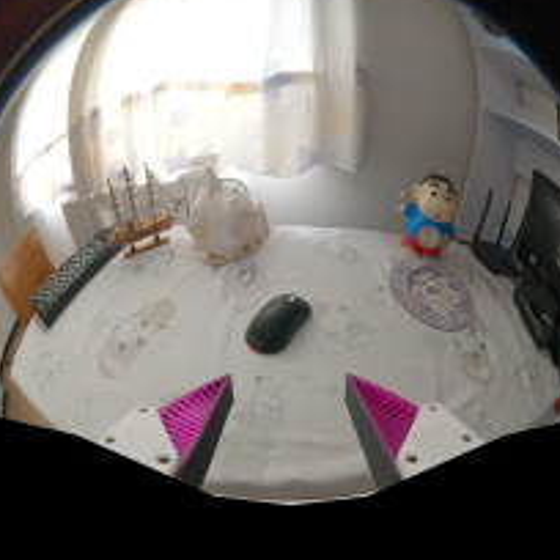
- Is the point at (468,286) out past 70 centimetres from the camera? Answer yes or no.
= No.
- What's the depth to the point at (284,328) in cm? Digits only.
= 36.3
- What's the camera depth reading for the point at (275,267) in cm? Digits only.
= 51.0
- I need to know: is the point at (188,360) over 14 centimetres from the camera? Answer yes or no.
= Yes.
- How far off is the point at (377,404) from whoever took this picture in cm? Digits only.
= 10.7
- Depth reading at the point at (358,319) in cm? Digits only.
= 40.4
